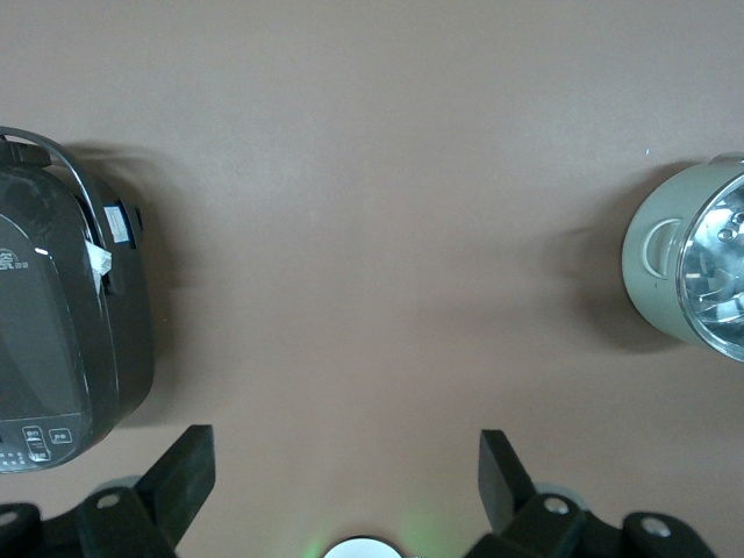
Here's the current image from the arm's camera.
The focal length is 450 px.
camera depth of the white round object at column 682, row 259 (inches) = 19.9
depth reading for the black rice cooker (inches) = 18.6
